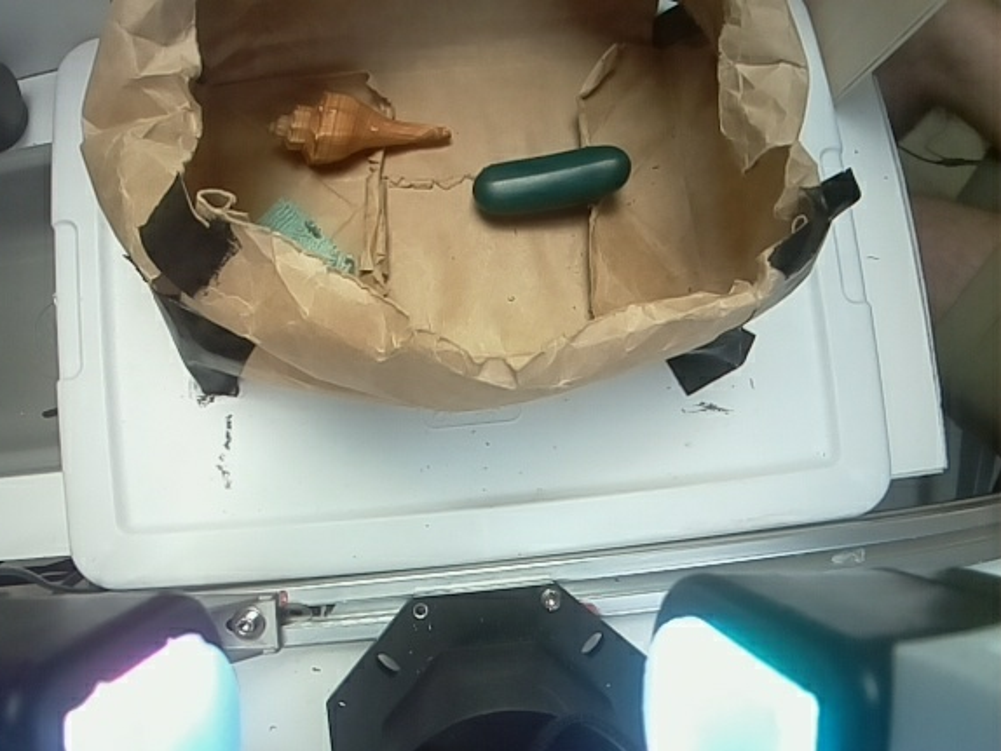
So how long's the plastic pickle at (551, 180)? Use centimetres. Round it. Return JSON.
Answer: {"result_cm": 7}
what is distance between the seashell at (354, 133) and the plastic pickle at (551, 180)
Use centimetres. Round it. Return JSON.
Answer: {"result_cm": 10}
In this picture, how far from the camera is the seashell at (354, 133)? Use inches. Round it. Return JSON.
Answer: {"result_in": 11}
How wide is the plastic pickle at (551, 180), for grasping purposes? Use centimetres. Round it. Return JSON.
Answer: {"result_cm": 3}
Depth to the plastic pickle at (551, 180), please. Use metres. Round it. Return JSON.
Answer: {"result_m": 0.27}
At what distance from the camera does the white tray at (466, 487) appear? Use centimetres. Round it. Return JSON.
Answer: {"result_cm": 28}
